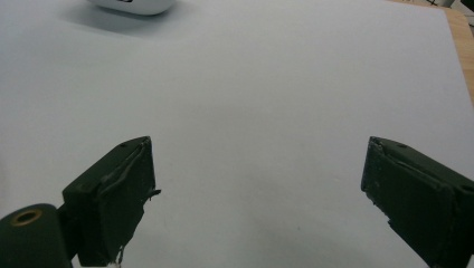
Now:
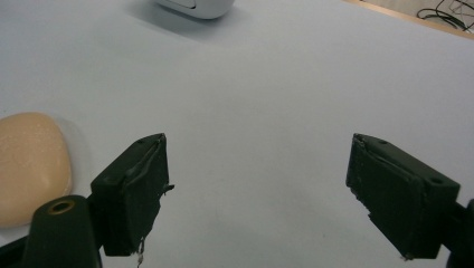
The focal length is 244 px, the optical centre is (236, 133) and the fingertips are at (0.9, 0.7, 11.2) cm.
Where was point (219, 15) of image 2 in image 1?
[163, 9]
